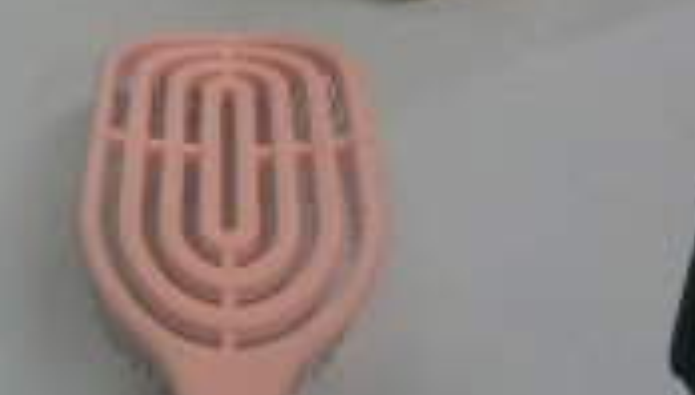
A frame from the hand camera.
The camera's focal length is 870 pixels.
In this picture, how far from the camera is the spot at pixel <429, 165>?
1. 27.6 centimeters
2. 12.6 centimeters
1. 27.6 centimeters

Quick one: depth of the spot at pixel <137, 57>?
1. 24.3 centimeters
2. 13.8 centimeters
1. 24.3 centimeters

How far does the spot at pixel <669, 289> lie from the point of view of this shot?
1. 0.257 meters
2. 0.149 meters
1. 0.257 meters

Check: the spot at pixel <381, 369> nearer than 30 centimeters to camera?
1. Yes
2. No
1. Yes

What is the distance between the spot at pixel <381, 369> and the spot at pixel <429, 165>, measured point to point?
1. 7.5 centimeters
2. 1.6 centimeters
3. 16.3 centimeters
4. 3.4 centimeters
1. 7.5 centimeters

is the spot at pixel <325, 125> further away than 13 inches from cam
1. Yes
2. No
2. No

